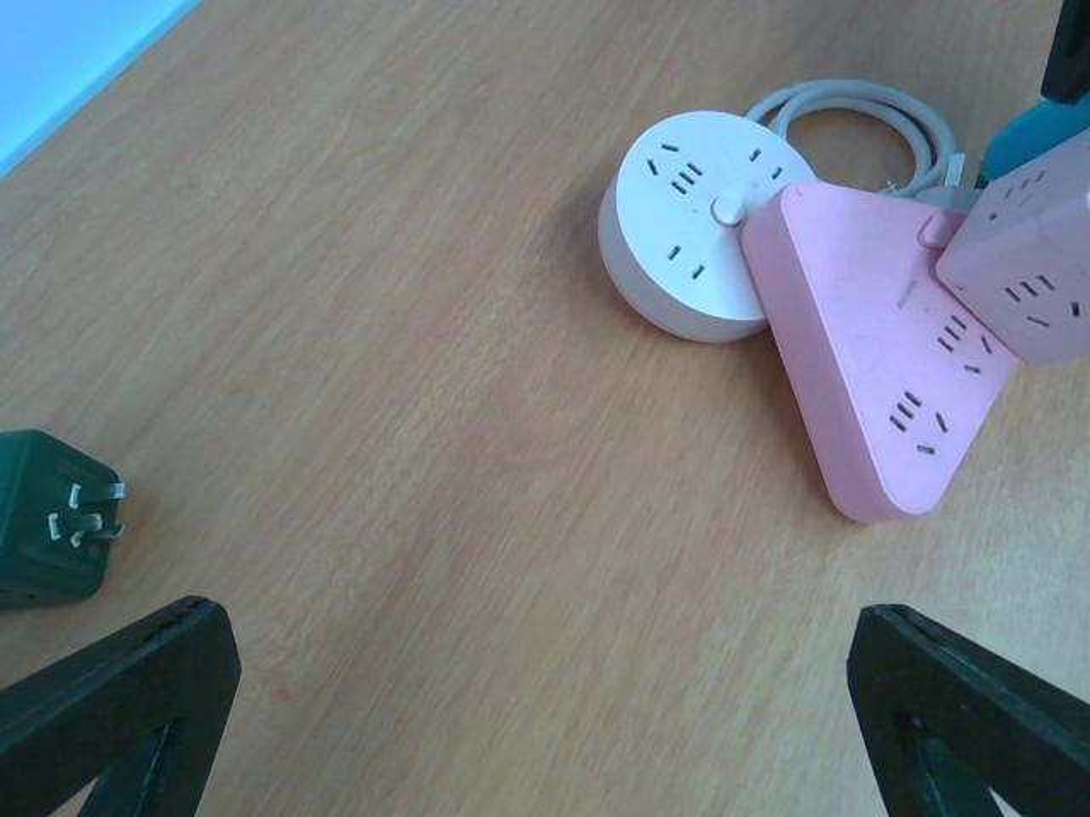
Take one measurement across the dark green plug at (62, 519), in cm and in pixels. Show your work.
Actual span ≈ 6.2 cm
Endpoints: (62, 443), (62, 601)
Span in pixels = 601 - 443 = 158 px
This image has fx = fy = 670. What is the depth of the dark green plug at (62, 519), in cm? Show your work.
Depth = focal length × actual span / span in pixels = 670 × 6.2 / 158 = 26.3 cm
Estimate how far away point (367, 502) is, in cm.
28.4
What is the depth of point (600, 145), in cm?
36.5
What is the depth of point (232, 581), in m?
0.27
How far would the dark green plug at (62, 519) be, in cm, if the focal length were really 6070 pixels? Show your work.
Depth = focal length × actual span / span in pixels = 6070 × 6.2 / 158 = 238.2 cm
